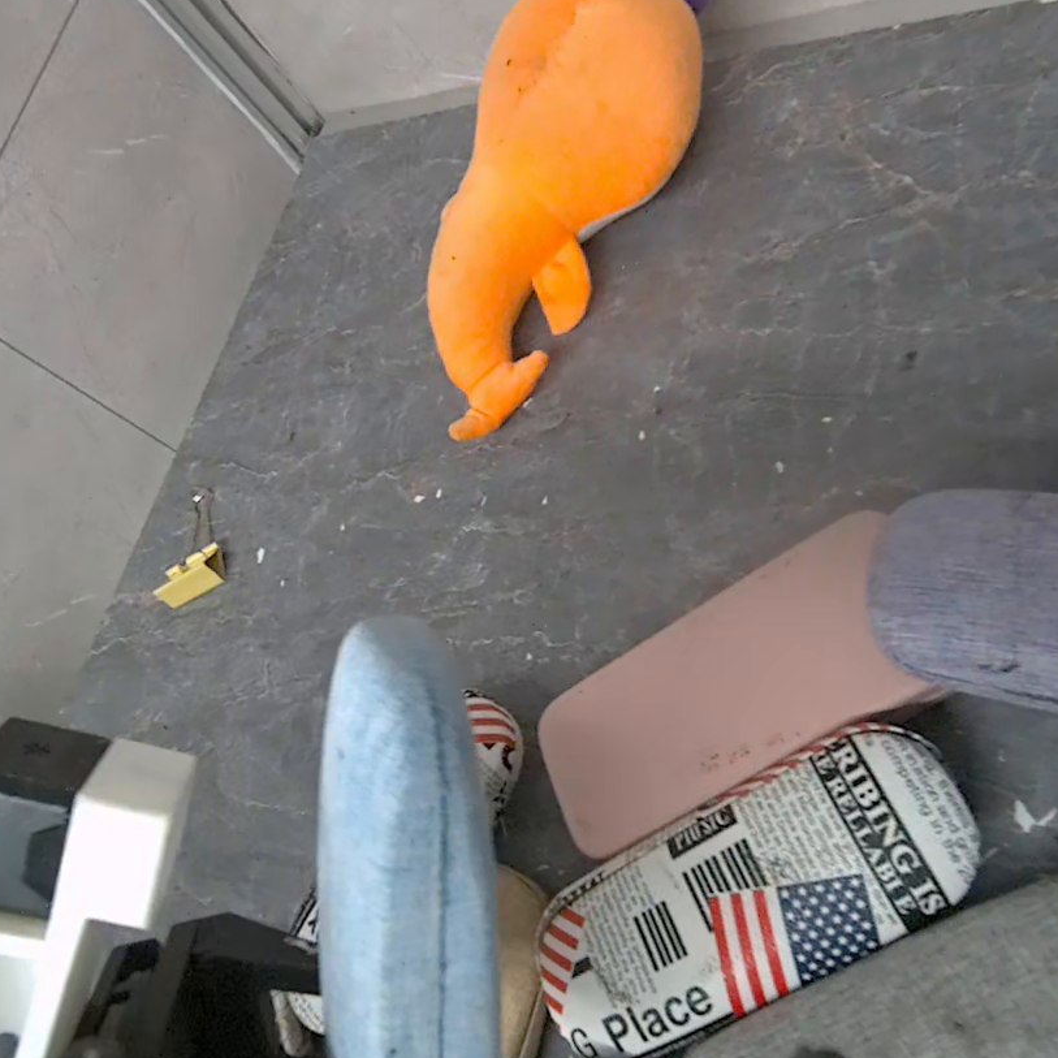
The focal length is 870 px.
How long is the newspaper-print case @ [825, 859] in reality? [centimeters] 16.1
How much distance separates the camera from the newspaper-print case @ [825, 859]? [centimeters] 28.6
